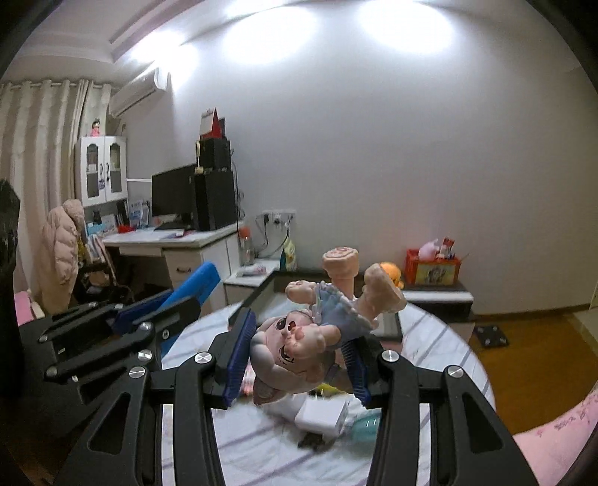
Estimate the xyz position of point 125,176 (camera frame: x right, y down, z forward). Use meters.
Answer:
(-1.793, -0.844, 1.852)

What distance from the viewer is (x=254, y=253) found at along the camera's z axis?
5.379 ft

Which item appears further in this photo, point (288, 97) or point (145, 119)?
point (145, 119)

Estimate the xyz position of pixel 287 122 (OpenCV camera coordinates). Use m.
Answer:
(-0.048, -0.878, 1.328)

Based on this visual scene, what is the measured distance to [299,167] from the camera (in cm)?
140.4

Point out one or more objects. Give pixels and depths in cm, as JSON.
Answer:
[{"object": "pale blue dress", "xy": [346, 316], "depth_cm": 8.1}, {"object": "white rectangular plug-like block", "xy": [323, 417], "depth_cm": 20.0}]

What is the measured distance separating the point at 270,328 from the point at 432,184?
4.875ft

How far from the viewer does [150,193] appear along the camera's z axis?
5.990ft

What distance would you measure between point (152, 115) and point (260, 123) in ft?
4.045

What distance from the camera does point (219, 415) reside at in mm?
231

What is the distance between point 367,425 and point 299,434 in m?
0.081

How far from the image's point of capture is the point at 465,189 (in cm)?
113.6

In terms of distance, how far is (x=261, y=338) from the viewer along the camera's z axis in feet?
0.308

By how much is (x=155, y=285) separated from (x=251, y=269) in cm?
152.5

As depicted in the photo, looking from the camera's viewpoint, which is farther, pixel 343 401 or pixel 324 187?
pixel 324 187

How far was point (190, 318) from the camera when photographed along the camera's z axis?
0.445 feet

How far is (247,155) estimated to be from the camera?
4.813 feet

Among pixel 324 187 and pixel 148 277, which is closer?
pixel 324 187
